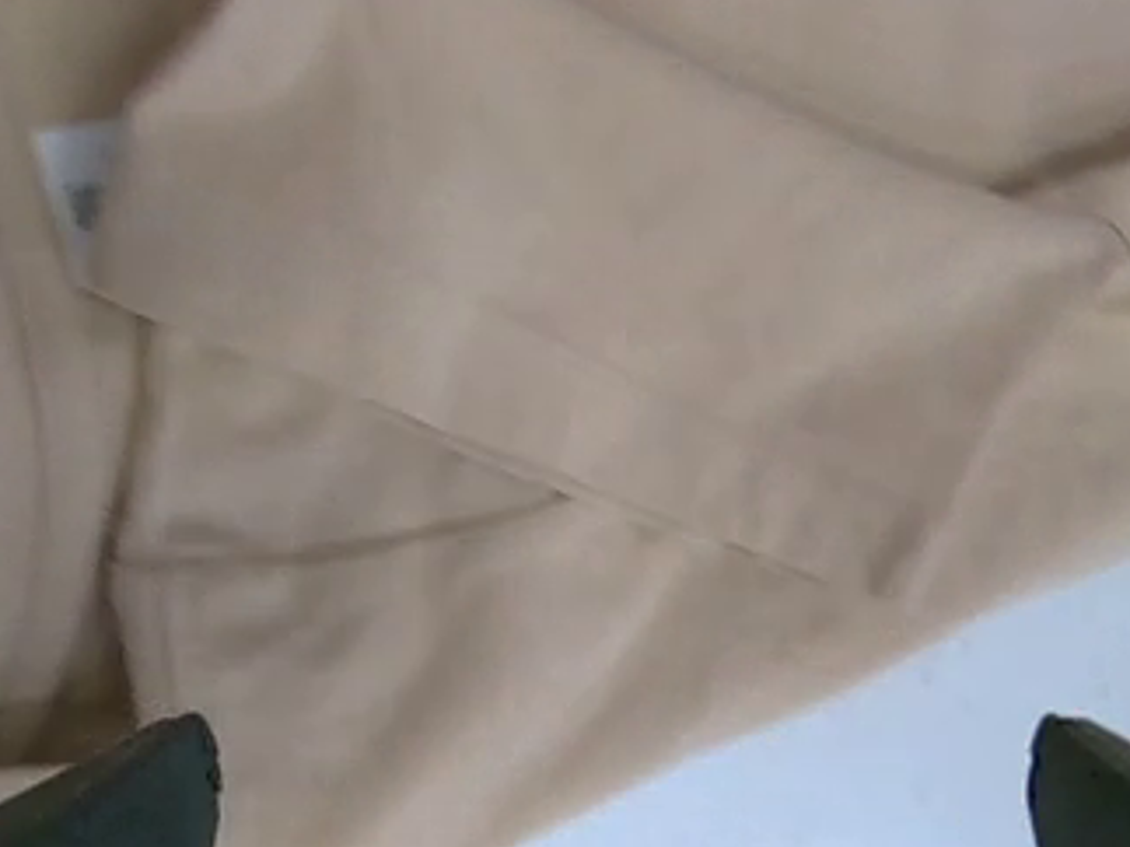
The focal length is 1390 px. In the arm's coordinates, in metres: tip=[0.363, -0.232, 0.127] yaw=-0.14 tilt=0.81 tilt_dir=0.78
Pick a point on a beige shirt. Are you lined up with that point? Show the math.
Beige shirt: at (666, 250)
Spot straight below the gripper: (259, 540)
Error right in the image ≈ 0.080 m
Error up in the image ≈ 0.047 m
Image right, in the arm's axes = (cos(yaw), sin(yaw)) = (cos(-0.14), sin(-0.14)) = (0.990, -0.140)
Image up, in the arm's axes = (-sin(yaw), cos(yaw)) = (0.140, 0.990)
Move = error right × image right + error up × image up = 0.080 × (0.990, -0.140) + 0.047 × (0.140, 0.990) = (0.086, 0.035) m
New position = tip + move = (0.363, -0.232) + (0.086, 0.035) = (0.449, -0.197) m
Length of the move = √(0.086² + 0.035²) = 0.093 m
Lined up (within 0.02 m)? 0.093 ≥ 0.02, so no
